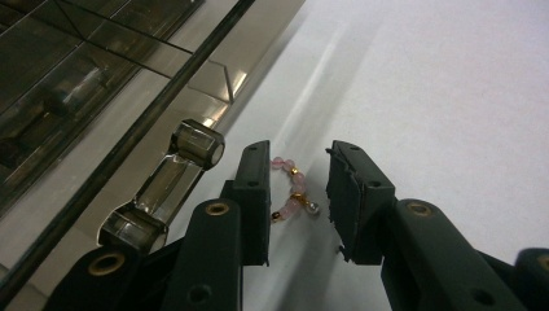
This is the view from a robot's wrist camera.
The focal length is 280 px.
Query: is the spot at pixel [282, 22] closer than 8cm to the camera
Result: No
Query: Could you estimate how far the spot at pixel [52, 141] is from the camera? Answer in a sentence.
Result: The camera sees the spot at pixel [52, 141] at a depth of 12.1cm.
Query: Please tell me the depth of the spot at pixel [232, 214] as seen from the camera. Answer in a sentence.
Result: The spot at pixel [232, 214] sits 6.2cm from the camera.
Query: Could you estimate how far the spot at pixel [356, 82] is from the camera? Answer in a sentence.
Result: The distance between the lens and the spot at pixel [356, 82] is 13.6cm.
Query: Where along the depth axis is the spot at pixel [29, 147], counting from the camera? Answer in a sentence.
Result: The photo places the spot at pixel [29, 147] at a depth of 11.3cm.
